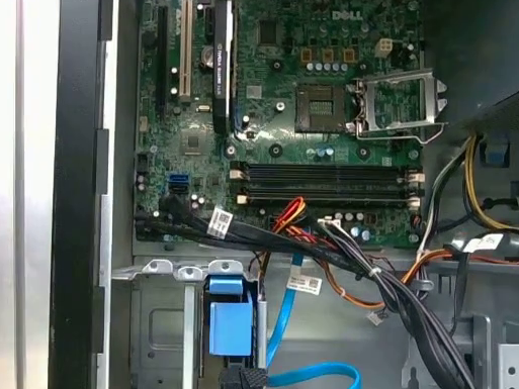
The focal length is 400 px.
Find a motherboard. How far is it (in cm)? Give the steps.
Pixel: (283, 92)
Opposite edges: (138, 107), (434, 118)
Size in the image = √((434 - 138)² + (118 - 107)²) = 296 px
Actual size ≈ 24.4 cm
Distance = focal length · actual size / size in the image = 400 · 24.4 / 296 = 33.0 cm
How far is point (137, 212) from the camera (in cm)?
33.4
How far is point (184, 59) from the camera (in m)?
0.339
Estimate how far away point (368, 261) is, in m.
0.278
